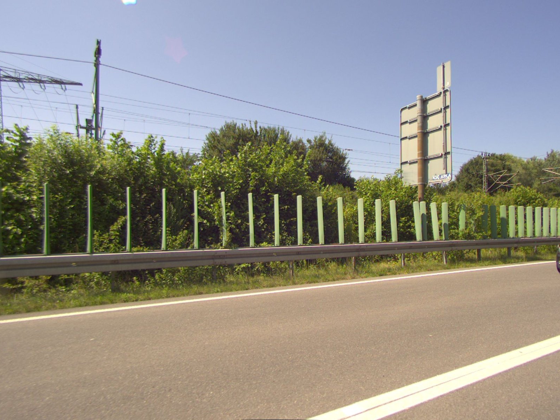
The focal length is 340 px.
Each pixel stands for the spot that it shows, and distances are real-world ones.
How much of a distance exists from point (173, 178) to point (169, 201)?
0.68 m

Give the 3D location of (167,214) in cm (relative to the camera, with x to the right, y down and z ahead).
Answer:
(-317, 11, 971)

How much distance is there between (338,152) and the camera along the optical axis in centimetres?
5027

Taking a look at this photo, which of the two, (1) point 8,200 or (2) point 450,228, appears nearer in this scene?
(1) point 8,200

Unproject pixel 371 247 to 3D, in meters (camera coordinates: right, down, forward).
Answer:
(2.53, 1.00, 9.48)

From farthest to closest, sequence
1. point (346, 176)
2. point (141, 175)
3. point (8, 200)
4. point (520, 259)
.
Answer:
point (346, 176)
point (520, 259)
point (141, 175)
point (8, 200)

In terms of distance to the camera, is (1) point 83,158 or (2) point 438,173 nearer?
(1) point 83,158

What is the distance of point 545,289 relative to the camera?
283 inches

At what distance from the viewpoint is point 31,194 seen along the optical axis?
7.95m

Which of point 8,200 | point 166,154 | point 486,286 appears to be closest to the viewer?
point 486,286

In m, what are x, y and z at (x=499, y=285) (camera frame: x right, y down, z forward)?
(4.82, 1.58, 7.56)

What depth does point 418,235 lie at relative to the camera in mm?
10915

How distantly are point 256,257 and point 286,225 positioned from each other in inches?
166

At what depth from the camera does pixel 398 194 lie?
1318cm

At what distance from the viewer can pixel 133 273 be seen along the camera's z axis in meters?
8.52

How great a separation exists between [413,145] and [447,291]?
27.4ft

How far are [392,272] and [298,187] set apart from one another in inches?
166

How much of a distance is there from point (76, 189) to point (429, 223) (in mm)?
11859

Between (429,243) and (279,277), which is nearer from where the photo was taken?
(279,277)

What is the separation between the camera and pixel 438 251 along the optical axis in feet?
39.5

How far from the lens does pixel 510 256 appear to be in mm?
12439

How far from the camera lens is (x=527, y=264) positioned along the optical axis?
1055cm

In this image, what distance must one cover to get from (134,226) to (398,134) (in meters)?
10.9
